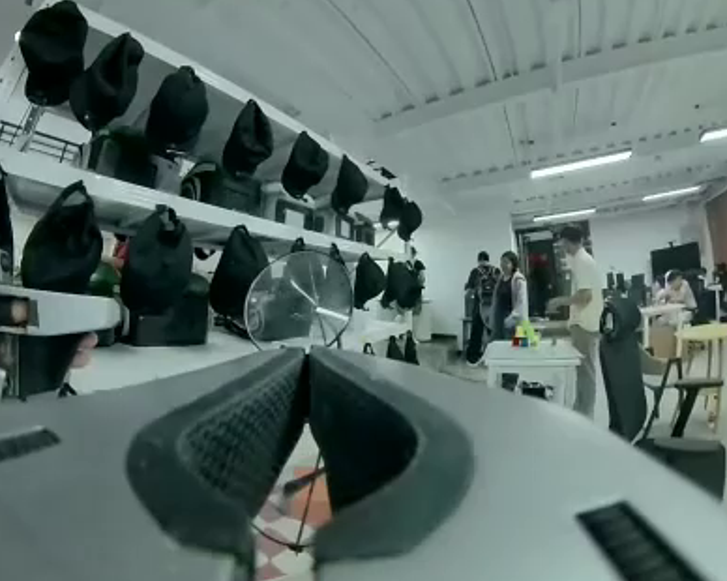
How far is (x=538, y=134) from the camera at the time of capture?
2661 millimetres

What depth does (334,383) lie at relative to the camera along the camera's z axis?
4.06 inches

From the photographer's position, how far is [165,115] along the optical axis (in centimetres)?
46.7

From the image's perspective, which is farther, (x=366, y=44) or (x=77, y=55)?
(x=366, y=44)

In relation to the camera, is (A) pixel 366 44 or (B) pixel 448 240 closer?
(A) pixel 366 44

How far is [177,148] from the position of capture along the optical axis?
0.544 meters

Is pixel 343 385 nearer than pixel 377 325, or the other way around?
pixel 343 385

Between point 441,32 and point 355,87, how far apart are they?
32.76 inches

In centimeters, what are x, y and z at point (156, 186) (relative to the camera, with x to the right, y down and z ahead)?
(-59.6, -27.5, 64.0)

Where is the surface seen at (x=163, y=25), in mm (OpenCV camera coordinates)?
(-1214, -1607, 965)

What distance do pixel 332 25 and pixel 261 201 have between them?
1.357 metres

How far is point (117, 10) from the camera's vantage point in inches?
28.52

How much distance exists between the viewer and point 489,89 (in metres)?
1.914

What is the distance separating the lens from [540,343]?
213.7 centimetres

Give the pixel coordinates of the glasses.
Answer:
(304, 295)

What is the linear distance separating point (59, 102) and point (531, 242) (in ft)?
18.101

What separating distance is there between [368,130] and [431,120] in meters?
0.663

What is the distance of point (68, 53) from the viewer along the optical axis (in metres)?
0.230
